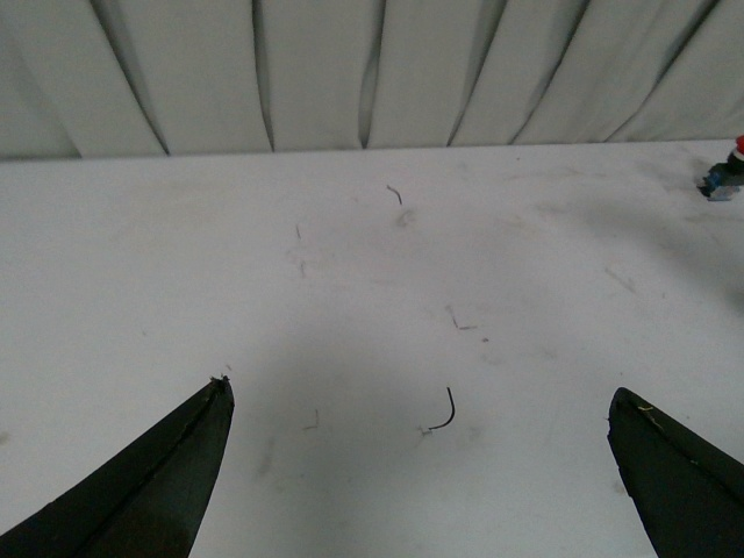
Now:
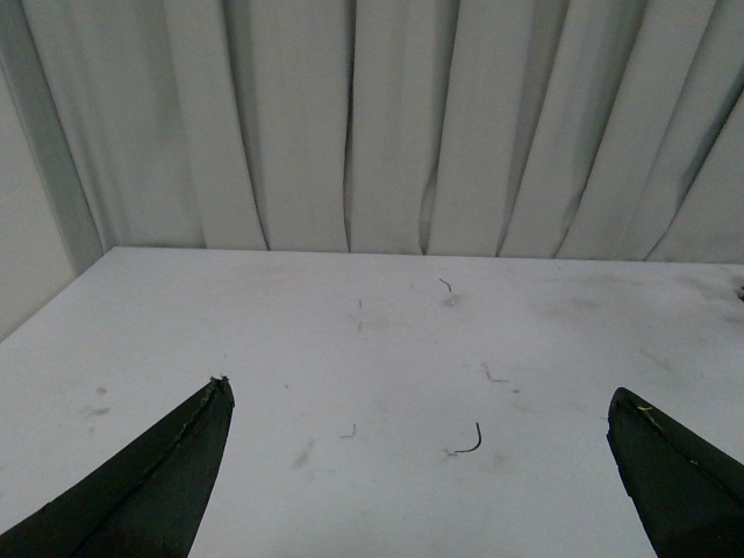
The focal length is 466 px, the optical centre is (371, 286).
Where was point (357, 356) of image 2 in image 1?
[305, 312]
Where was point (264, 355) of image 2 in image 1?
[192, 323]
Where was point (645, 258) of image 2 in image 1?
[607, 139]
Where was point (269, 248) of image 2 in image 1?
[168, 152]
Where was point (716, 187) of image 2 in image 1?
[703, 60]
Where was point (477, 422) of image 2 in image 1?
[448, 387]
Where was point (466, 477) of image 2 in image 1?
[444, 460]
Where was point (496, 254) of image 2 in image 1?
[448, 143]
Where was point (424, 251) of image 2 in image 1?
[365, 144]
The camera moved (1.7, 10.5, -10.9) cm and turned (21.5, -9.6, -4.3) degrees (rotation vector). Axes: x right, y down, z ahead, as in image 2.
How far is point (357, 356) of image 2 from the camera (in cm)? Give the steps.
In image 1: (305, 312)
Lens distortion: small
With the camera's turn undone = (305, 312) rotated by (-21.5, 9.6, 4.3) degrees = (373, 497)
Shift in y = 497 - 356 = 141 px
Pixels from centre = 497 - 286 = 211 px
Depth = (focal length · move down - pixels from centre · move ahead) / shift = (466 · 10.5 - 211 · (-10.9)) / 141 = (4893 - (-2299.9)) / 141 = 7192.9 / 141 = 51.0 cm
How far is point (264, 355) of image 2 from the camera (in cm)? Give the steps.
In image 1: (192, 323)
Lens distortion: small
With the camera's turn undone = (192, 323) rotated by (-21.5, 9.6, 4.3) degrees = (255, 495)
Shift in y = 495 - 355 = 140 px
Pixels from centre = 495 - 286 = 209 px
Depth = (focal length · move down - pixels from centre · move ahead) / shift = (466 · 10.5 - 209 · (-10.9)) / 140 = (4893 - (-2278.1)) / 140 = 7171.1 / 140 = 51.2 cm
